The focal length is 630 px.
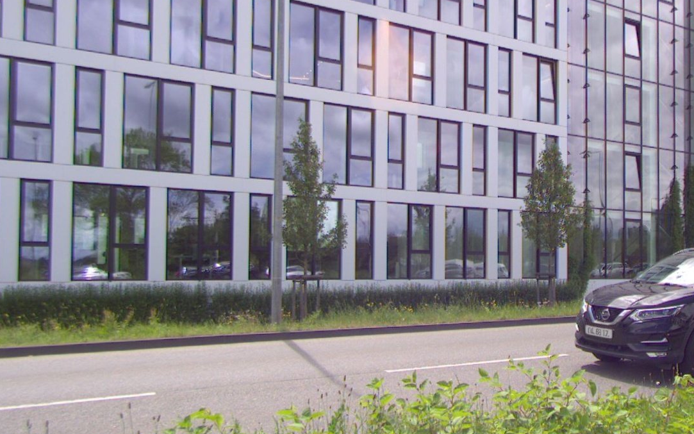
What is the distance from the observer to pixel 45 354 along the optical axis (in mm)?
9287

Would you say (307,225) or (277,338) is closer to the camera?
(277,338)

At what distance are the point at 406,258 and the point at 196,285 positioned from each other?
27.1 ft

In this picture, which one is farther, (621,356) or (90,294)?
(90,294)

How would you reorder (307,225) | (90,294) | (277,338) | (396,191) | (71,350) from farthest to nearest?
(396,191) > (90,294) > (307,225) > (277,338) > (71,350)

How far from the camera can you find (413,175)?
25.9m

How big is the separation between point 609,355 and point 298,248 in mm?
12315

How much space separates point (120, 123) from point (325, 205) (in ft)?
25.9

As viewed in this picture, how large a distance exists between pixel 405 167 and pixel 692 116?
68.5 ft

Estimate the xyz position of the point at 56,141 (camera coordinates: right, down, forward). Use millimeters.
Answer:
(-8760, -2171, 21343)

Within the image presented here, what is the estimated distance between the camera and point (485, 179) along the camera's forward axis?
2729cm

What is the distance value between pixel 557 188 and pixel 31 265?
56.9ft

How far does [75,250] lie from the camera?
2148cm

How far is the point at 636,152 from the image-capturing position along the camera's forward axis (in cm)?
3274

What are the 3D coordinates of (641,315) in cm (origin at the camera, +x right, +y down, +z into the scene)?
(381, 121, 766)

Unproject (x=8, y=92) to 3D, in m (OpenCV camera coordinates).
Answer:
(-9.97, -3.53, 21.10)

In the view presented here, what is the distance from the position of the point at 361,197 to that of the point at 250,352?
53.3 feet

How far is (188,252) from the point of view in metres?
22.6

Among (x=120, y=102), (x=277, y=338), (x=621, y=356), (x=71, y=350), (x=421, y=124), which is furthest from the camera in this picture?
(x=421, y=124)

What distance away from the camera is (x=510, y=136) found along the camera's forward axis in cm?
2826

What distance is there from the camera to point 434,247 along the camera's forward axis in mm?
26116

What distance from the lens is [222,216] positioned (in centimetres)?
2755

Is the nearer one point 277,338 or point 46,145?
point 277,338
